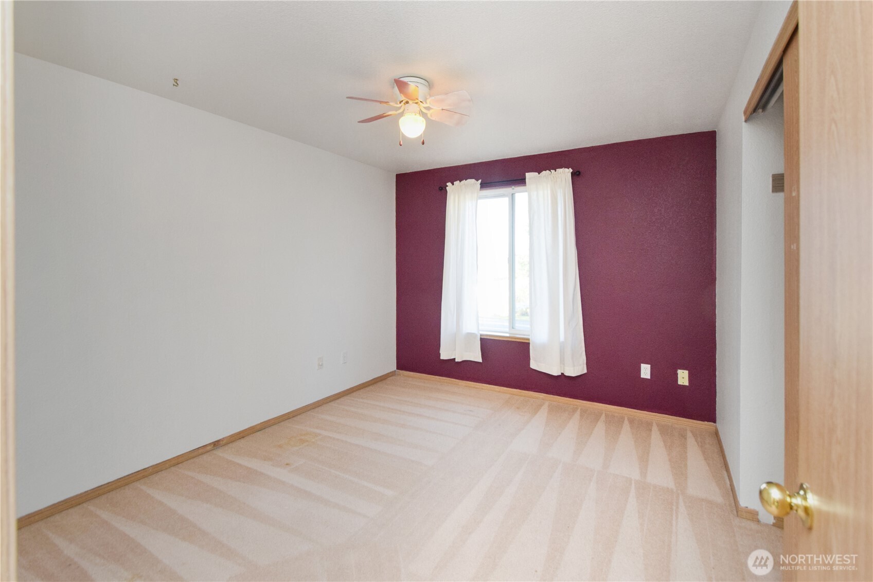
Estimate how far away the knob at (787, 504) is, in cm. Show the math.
Endpoints: (760, 501), (813, 501)
Physical size: about 9.0 cm
Size in pixels = 813 - 760 = 53 px
Focal length: about 360 px
Distance from the camera = focal length * physical size / size in pixels = 360 * 9.0 / 53 = 61.1 cm
